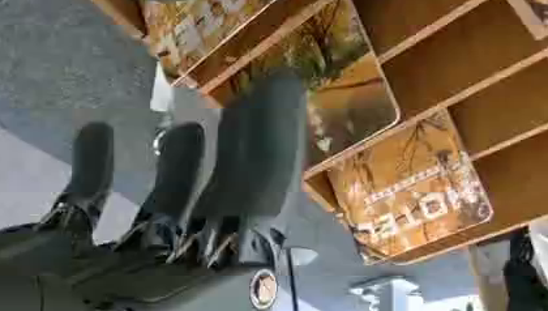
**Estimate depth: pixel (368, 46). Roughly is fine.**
around 18 cm

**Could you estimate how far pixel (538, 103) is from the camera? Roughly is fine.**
around 19 cm

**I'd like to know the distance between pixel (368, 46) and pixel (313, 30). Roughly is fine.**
around 2 cm

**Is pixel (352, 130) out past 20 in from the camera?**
no

